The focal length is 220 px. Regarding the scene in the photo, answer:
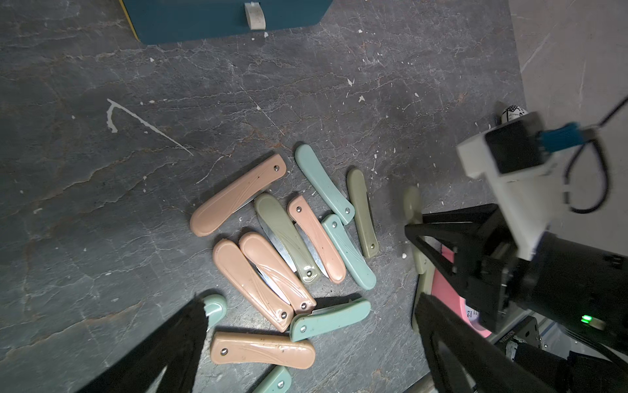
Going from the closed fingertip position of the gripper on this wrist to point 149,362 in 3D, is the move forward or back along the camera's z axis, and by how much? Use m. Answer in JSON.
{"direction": "back", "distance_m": 0.031}

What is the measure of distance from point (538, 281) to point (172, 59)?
13.28 inches

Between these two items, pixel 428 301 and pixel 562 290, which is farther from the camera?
pixel 562 290

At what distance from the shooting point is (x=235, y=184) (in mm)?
200

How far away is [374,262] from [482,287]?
0.114 metres

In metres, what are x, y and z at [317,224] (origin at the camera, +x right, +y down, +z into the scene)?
(0.005, 0.036, 0.235)

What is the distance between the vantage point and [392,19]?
1.076ft

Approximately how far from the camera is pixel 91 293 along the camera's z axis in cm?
15.8

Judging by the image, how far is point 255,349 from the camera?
19.5cm

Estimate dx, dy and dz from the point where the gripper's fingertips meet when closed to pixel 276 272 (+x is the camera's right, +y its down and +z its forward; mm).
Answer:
(-35, 25, 115)

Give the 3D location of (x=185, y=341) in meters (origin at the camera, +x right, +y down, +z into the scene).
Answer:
(-0.046, 0.052, 0.080)

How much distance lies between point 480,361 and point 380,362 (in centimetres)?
25.0

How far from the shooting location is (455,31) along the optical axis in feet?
1.319

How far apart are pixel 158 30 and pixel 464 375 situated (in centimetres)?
27.0

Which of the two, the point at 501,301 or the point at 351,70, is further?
the point at 351,70

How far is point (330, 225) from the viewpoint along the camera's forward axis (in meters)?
0.241

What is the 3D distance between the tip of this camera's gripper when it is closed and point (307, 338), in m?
0.163

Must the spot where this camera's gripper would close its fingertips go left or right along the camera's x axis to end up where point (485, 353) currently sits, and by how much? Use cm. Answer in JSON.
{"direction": "right", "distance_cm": 5.1}

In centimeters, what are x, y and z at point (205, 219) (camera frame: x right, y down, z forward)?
(-9.1, 2.4, 18.5)

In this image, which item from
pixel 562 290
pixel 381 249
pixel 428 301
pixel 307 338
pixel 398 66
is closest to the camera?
pixel 428 301

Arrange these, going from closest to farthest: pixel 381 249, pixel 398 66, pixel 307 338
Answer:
1. pixel 307 338
2. pixel 381 249
3. pixel 398 66

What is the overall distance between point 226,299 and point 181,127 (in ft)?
0.486

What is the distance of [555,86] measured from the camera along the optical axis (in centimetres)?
50.5

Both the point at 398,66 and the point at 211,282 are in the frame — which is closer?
the point at 211,282

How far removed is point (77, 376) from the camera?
0.495 feet

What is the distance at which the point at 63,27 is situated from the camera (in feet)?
0.536

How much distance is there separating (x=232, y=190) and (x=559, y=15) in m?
0.773
